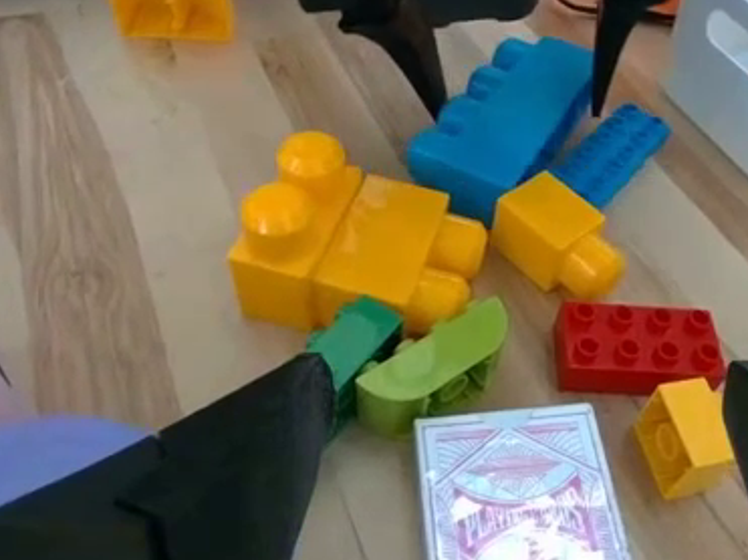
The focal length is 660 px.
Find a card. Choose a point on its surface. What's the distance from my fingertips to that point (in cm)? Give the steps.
Where the fingertips would meet: at (531, 385), depth ≈ 10.9 cm
Card: at (517, 500), depth ≈ 21.8 cm
Ahead = object depth - fingertip depth = 21.8 - 10.9 = 10.9 cm
Right of the fingertips ≈ 0.6 cm
Down from the fingertips ≈ 5.7 cm
Distance = √(ahead² + right² + down²) = √(10.9² + 0.6² + 5.7²) = 12.3 cm
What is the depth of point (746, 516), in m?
0.242
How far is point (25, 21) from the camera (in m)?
0.384
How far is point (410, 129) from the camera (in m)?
0.359
